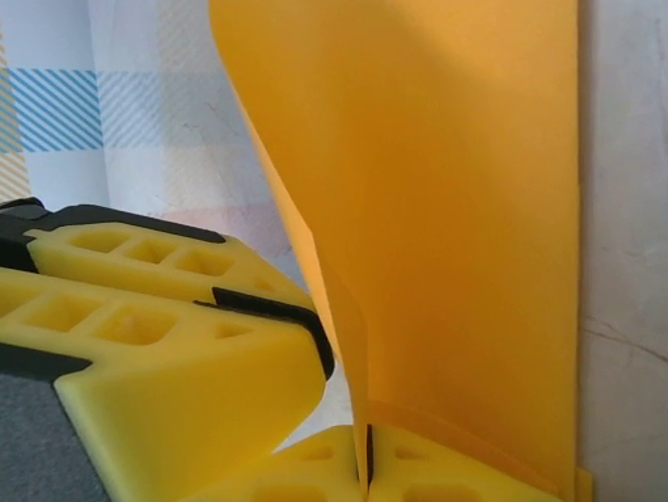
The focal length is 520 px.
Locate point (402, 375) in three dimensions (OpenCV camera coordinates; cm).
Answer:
(1.4, 2.4, 10.0)

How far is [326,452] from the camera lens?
3.12 inches

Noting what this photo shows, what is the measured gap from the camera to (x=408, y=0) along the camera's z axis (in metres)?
0.09

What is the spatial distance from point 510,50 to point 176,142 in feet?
0.72

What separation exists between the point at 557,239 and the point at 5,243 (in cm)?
10.2

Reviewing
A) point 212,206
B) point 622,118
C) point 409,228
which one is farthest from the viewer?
point 212,206

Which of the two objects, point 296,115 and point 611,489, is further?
point 296,115

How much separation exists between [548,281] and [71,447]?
71 millimetres

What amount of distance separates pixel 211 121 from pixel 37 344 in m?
0.14

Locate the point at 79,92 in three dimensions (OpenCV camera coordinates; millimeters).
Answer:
(-274, -171, 567)

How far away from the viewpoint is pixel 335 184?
0.10 m

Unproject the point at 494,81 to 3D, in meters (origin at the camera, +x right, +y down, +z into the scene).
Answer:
(0.023, -0.024, 0.072)

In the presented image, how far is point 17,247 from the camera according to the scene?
10.4cm

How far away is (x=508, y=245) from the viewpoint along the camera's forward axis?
74 mm

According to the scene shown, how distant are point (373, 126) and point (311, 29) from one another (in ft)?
0.09

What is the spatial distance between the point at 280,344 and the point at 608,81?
61 mm

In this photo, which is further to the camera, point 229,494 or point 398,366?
point 398,366

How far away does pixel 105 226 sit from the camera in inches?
4.67

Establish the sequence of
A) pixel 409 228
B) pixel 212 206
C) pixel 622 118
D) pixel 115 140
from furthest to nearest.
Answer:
pixel 115 140 > pixel 212 206 > pixel 409 228 > pixel 622 118

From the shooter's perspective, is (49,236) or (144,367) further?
(49,236)

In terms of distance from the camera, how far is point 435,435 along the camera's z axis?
0.311 ft

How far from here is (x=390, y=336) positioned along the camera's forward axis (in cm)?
10.0

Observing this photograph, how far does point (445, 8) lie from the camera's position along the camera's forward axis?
0.254ft
